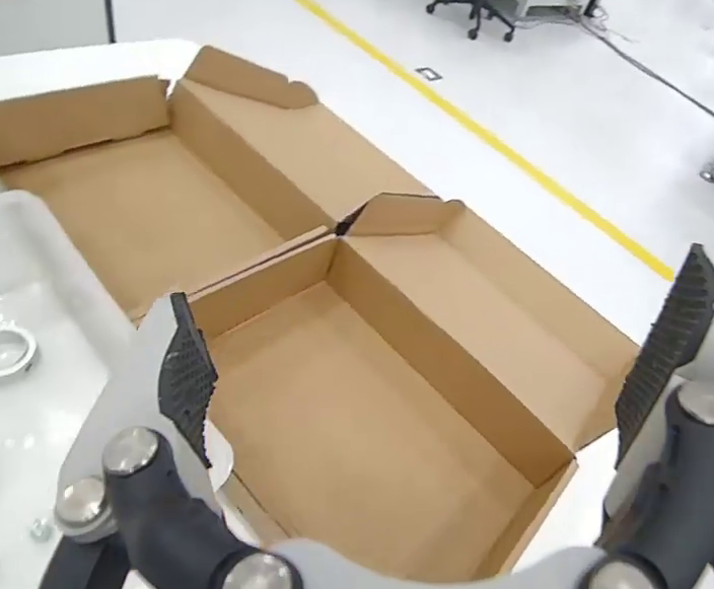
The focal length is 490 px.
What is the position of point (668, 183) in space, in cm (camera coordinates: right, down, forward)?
(166.4, -59.7, 237.1)

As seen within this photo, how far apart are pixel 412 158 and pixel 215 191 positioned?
1502 millimetres

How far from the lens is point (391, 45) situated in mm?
2643

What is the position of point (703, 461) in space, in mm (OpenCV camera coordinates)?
(52, 26, 68)

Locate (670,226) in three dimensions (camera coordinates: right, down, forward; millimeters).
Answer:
(1485, -321, 2115)

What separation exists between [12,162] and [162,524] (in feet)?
2.047

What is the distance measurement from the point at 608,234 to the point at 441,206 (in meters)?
1.635

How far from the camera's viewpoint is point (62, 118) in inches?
23.19

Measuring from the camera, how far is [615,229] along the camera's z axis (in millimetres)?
2007

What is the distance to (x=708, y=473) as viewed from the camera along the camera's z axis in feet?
0.218

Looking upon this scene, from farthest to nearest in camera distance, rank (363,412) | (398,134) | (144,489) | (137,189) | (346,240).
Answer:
(398,134)
(137,189)
(346,240)
(363,412)
(144,489)

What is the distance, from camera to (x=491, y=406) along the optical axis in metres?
0.452

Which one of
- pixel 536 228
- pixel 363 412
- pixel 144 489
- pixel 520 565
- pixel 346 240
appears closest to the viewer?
pixel 144 489

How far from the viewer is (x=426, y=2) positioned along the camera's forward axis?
125.40 inches

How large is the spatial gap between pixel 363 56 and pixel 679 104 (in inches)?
96.50

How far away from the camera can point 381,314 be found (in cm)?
51.4

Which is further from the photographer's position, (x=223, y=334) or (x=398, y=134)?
(x=398, y=134)

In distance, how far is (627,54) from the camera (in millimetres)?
3511

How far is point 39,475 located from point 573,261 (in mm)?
1770

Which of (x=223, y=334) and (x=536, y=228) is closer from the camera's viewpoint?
(x=223, y=334)

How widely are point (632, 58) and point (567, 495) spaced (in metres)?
4.198

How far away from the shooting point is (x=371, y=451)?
44.6 cm
